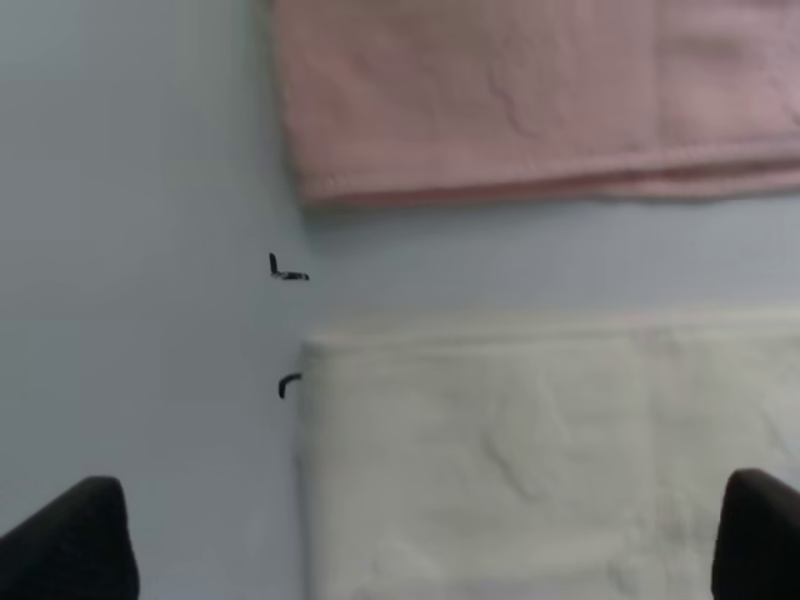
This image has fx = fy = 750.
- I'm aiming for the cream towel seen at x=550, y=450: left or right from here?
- right
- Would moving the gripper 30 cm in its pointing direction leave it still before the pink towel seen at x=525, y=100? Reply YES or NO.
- NO
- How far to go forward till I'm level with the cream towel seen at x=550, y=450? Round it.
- 11 cm
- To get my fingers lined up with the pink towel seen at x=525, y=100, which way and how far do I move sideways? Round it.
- right: 3 cm
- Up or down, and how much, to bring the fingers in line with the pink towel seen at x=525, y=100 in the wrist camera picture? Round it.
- up: 4 cm
